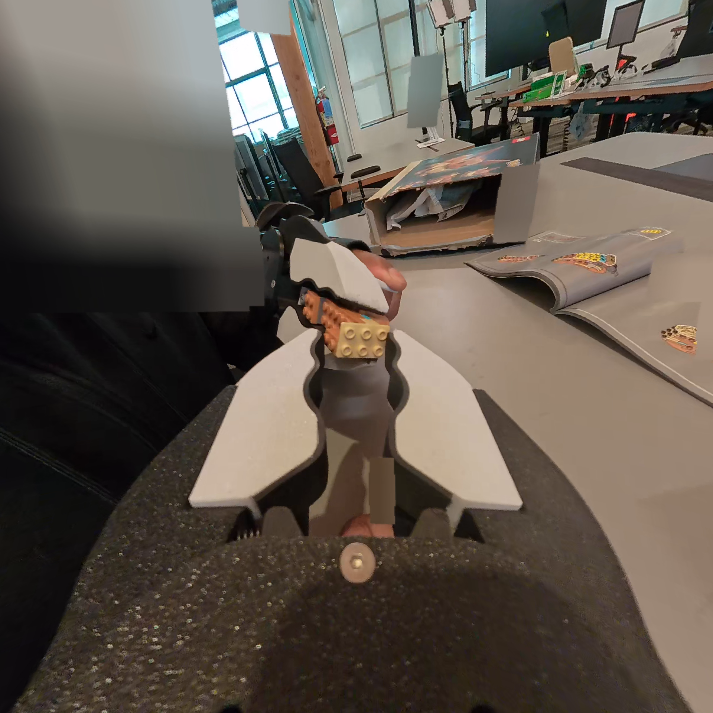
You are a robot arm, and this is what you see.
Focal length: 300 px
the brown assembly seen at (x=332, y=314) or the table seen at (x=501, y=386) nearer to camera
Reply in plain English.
The brown assembly is nearer.
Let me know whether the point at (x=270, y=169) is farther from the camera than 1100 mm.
Yes.
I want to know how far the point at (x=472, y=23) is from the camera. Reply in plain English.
Roughly 4338 mm from the viewpoint.
